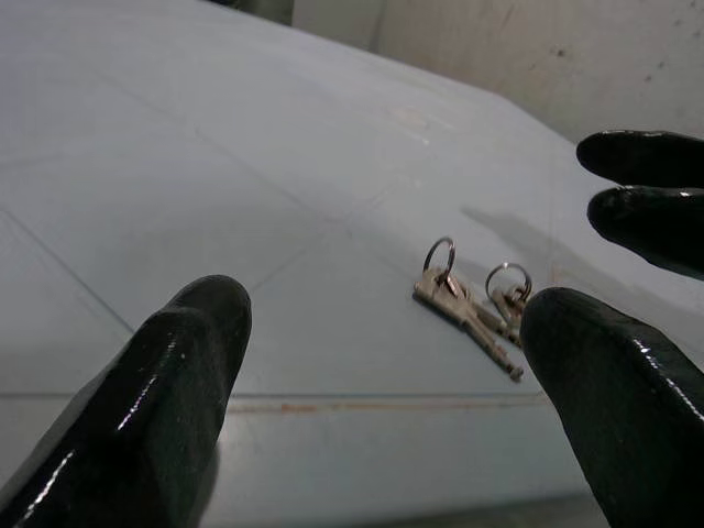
Please tell me the depth of the spot at 546,320 as seen from the camera.
0.095 m

what depth is the spot at 228,211 at
0.198 m

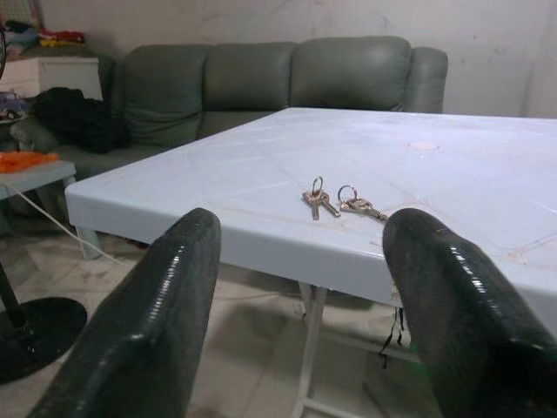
Please tell me the depth of the keys at 358,205 as seen from the camera.
0.349 m

what depth is the spot at 348,173 at
0.457 m

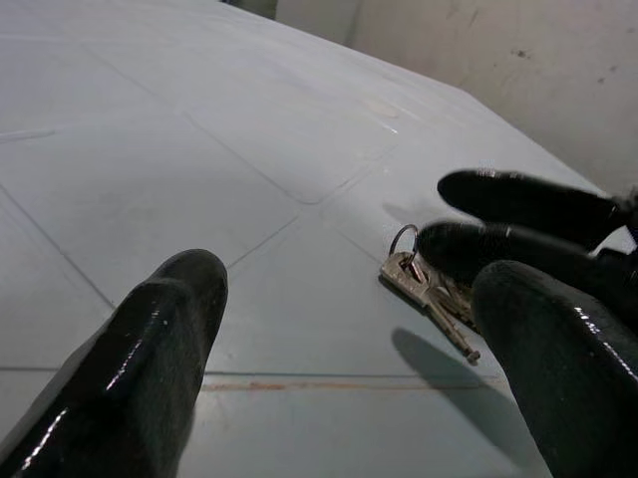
Please tell me the depth of the keys at 429,293 as seen from the camera.
0.176 m

what depth is the spot at 391,338 at
0.149 m

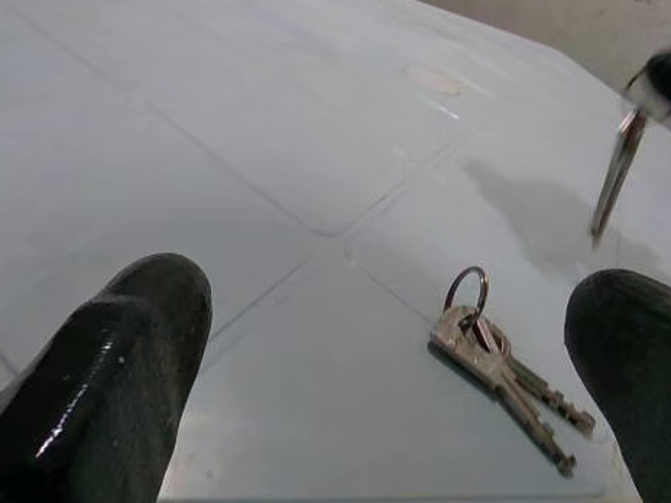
Please tell me the depth of the spot at 652,447 as seen from the camera.
0.078 m

what depth is the spot at 490,243 at
0.255 m

